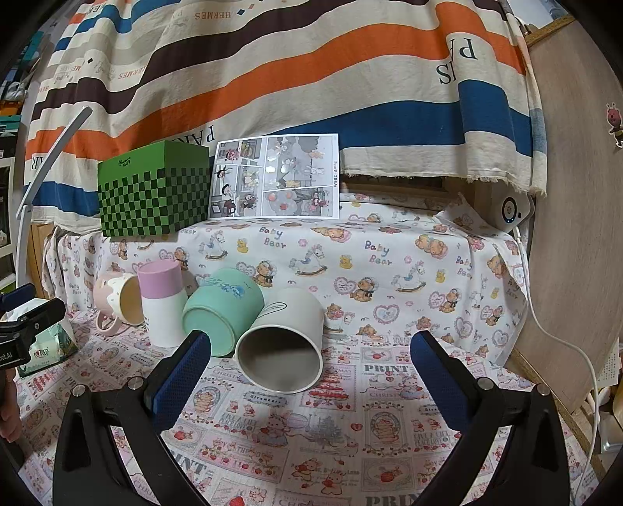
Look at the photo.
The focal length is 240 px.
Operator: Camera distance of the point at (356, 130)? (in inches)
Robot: Around 13.4 in
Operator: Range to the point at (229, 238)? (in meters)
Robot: Around 0.301 m
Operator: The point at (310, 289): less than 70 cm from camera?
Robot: Yes
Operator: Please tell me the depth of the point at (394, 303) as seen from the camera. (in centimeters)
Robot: Around 30.8 cm
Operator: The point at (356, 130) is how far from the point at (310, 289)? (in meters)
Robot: Around 0.260 m
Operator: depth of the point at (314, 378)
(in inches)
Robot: Around 8.7 in
